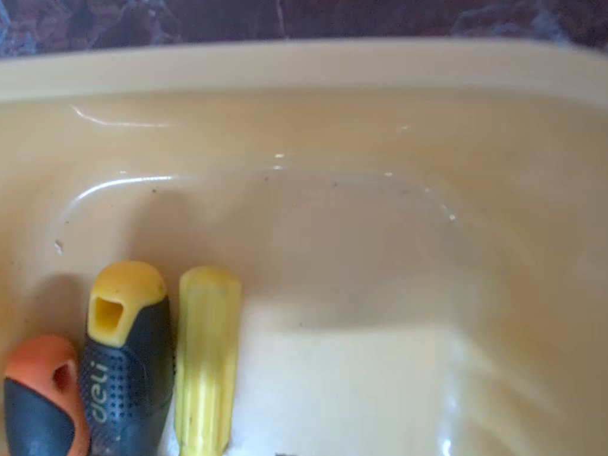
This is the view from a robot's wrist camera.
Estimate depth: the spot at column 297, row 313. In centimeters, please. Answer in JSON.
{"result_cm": 13}
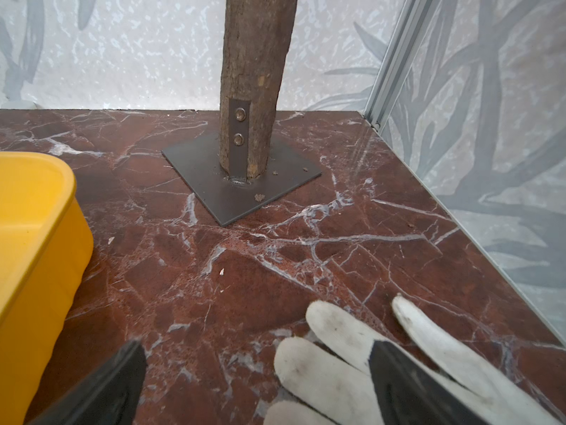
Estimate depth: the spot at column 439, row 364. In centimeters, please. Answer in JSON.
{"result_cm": 16}
